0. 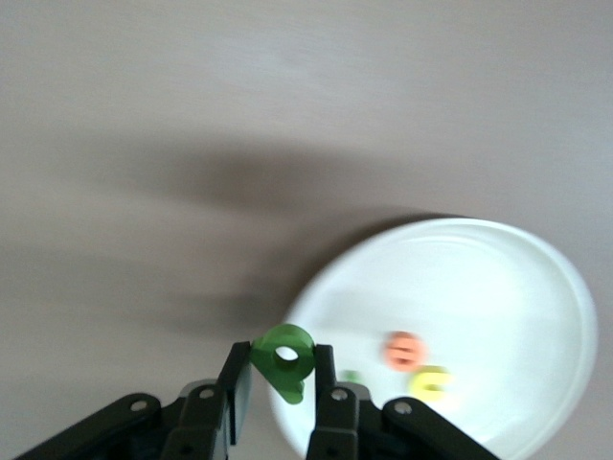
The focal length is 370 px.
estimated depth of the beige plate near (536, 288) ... 231mm
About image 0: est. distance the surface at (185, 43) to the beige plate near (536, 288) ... 249mm
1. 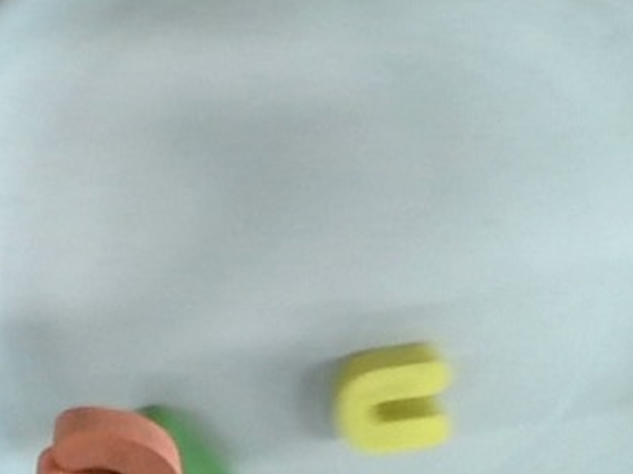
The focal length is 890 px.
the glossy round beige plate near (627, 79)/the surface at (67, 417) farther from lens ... the glossy round beige plate near (627, 79)
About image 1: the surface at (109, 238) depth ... 176mm
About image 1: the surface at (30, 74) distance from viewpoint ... 154mm
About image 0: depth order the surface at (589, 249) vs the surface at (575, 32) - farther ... the surface at (589, 249)
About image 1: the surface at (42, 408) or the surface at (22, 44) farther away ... the surface at (42, 408)
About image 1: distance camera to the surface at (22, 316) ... 180mm
